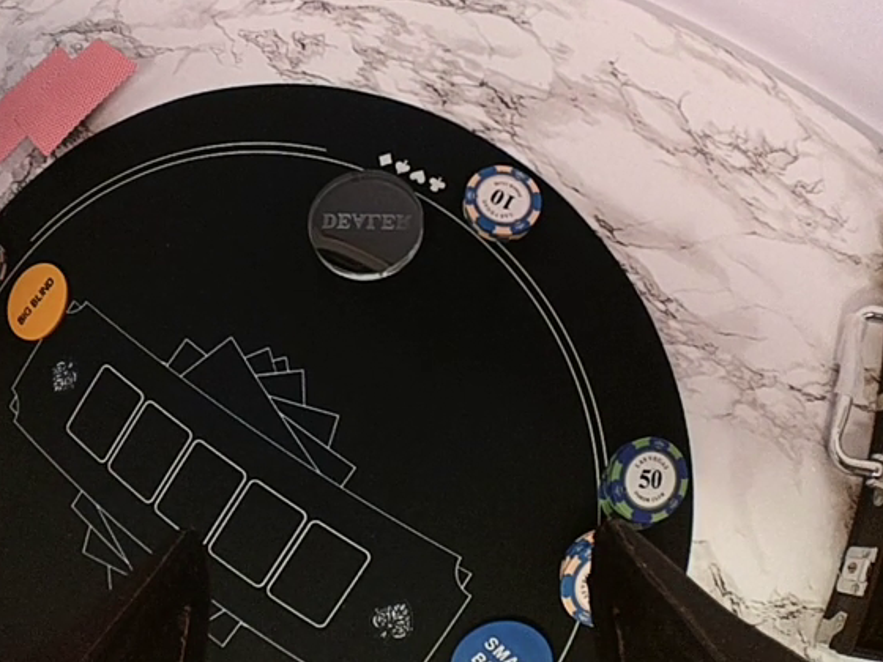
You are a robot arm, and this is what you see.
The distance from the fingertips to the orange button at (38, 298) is 29.1 cm.
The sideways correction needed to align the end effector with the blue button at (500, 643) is 4.8 cm to the right.
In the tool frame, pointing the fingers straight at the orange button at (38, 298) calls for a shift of 21.6 cm to the left and 4.2 cm down.
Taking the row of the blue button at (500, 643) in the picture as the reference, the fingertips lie above it.
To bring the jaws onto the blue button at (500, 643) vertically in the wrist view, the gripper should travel 15.4 cm down.
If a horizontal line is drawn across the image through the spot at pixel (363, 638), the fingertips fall above it.
